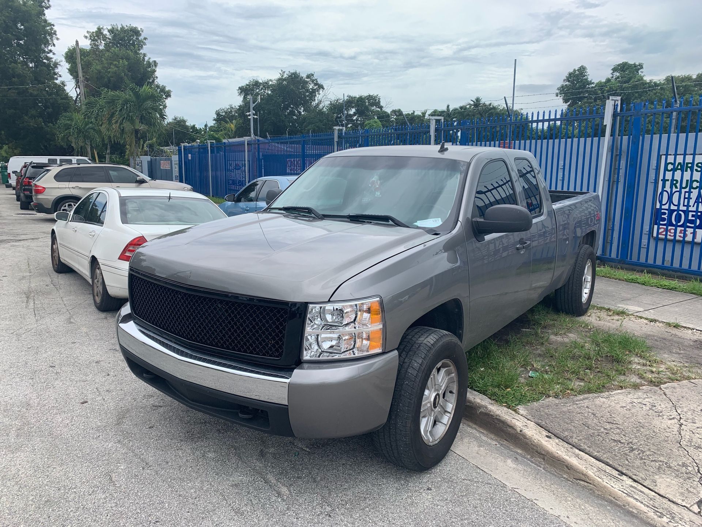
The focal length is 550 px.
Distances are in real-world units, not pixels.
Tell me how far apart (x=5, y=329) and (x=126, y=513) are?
4.14 metres

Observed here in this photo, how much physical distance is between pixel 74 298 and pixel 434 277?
5985mm

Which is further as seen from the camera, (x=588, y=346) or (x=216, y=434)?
(x=588, y=346)

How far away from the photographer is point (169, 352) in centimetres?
318

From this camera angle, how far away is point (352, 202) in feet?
13.7

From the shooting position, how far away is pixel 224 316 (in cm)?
297

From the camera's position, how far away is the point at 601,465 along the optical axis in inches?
130

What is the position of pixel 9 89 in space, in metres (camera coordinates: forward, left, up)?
(46.03, 28.51, 14.49)

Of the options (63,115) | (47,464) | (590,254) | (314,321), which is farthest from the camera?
(63,115)

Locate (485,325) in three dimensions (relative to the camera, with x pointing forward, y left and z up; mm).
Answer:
(4055, -986, -453)

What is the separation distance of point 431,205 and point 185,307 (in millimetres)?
1822

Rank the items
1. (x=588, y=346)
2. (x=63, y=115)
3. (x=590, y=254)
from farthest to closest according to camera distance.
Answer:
(x=63, y=115), (x=590, y=254), (x=588, y=346)

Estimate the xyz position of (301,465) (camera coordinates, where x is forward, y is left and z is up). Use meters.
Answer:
(3.37, 0.30, -1.23)

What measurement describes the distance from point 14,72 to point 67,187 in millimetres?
37662

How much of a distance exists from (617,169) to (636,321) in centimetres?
385

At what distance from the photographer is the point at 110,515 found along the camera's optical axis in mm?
2807

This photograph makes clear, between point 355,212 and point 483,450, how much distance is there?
1869mm

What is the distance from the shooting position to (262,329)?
9.36 ft

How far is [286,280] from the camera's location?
281 centimetres

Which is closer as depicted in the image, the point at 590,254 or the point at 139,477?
the point at 139,477

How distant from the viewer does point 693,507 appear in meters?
2.96

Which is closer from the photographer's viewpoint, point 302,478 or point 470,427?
point 302,478

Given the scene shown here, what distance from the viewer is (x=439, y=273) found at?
3.30 metres
